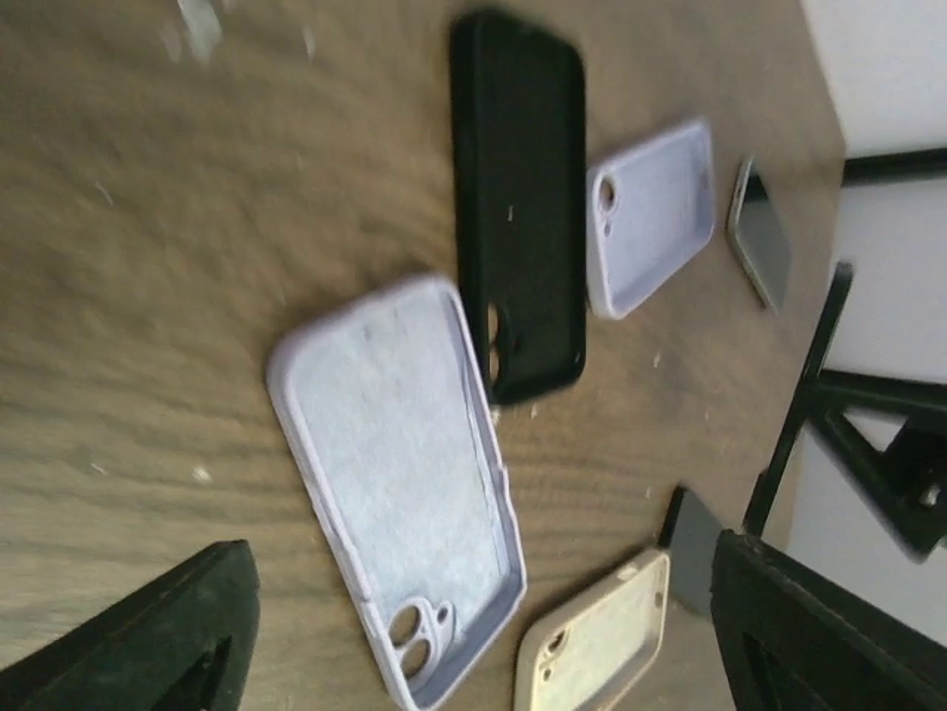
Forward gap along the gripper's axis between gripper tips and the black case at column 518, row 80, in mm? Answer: 186 millimeters
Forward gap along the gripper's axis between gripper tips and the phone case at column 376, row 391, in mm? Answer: 100 millimeters
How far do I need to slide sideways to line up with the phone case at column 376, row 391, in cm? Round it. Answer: left: 4 centimeters
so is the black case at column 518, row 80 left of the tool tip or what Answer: no
